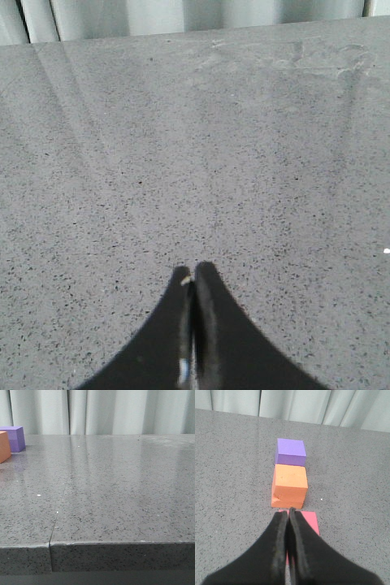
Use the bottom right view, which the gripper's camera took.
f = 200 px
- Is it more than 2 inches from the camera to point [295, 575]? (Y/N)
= Y
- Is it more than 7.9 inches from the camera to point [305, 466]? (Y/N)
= Y
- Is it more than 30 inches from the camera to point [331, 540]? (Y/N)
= N
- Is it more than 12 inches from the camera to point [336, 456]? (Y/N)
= Y
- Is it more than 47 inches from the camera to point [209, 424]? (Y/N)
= N
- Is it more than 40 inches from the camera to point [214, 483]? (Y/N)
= N
